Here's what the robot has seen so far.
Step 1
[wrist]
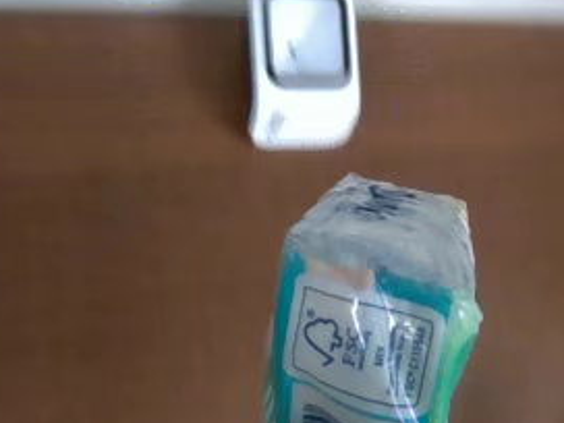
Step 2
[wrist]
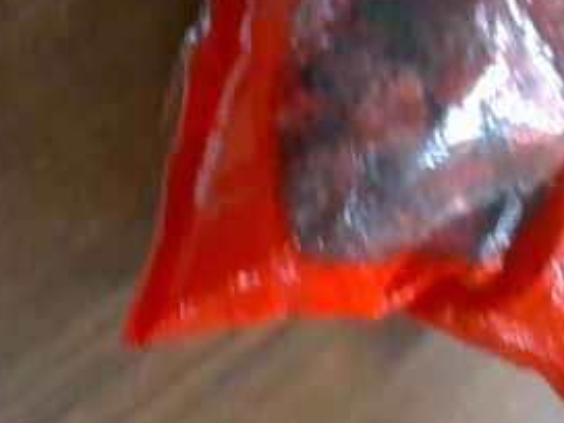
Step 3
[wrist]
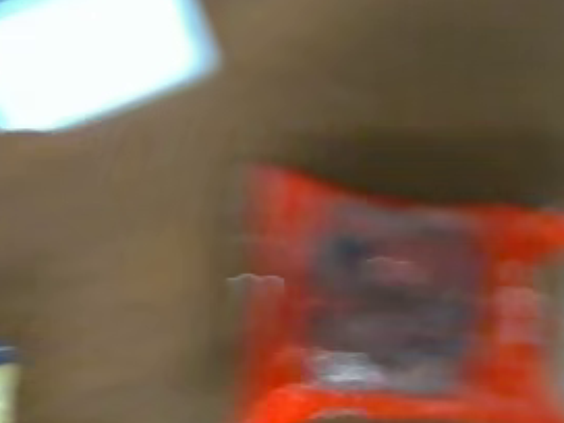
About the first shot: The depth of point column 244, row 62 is 63.1 cm.
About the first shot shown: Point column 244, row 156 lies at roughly 59.6 cm from the camera.
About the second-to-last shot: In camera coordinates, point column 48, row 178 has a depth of 15.5 cm.
